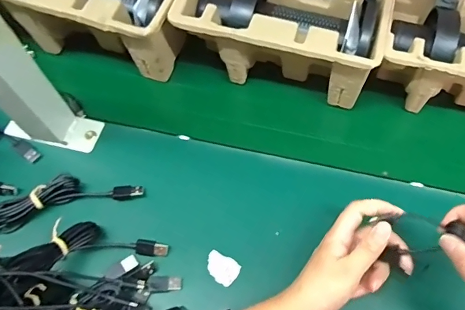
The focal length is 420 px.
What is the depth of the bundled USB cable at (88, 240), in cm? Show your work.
Edge pixels: (0, 264), (165, 244)
Physical size: about 16.0 cm
Apparent size = sqrt((165 - 0)^2 + (264 - 244)^2) = 166 px
Depth = focal length * physical size / apparent size = 420 * 16.0 / 166 = 40.5 cm
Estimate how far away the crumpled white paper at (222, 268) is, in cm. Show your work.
Edge pixels: (208, 256), (239, 273)
Physical size: about 3.7 cm
Apparent size = sqrt((239 - 208)^2 + (273 - 256)^2) = 35 px
Depth = focal length * physical size / apparent size = 420 * 3.7 / 35 = 44.4 cm
